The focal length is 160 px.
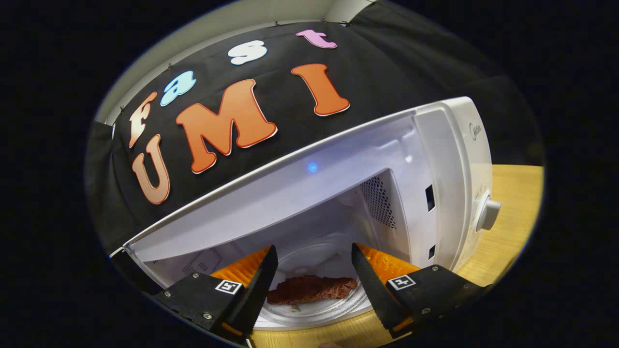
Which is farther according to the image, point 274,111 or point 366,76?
point 366,76

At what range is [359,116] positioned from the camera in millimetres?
548

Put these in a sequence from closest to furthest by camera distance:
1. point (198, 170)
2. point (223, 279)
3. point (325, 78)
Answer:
point (223, 279) → point (198, 170) → point (325, 78)

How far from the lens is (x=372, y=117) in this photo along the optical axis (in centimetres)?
55.6

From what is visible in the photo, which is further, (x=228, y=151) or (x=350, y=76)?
(x=350, y=76)

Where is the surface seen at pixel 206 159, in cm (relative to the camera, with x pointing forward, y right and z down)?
(45.5, -37.0, -7.4)

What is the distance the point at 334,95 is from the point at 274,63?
0.314m

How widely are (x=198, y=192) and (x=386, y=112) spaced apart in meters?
0.853

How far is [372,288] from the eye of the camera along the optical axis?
0.074m

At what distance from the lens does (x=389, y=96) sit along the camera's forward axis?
0.563 m

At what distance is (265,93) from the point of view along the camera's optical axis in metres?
0.474

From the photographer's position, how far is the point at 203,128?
437 mm

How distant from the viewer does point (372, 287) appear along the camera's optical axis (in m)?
0.075

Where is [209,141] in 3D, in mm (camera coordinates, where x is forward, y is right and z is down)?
(448, -359, -145)

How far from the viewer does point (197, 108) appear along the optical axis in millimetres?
423

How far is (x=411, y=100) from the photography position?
0.575 m

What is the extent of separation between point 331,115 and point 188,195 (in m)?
0.655

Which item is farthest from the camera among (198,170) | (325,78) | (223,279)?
(325,78)

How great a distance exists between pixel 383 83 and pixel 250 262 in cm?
85.2

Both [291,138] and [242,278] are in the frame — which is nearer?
[242,278]

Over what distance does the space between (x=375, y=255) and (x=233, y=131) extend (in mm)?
545

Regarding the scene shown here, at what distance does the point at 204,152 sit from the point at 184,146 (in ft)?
0.364

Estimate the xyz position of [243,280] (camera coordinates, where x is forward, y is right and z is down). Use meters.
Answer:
(0.076, -0.046, 0.080)
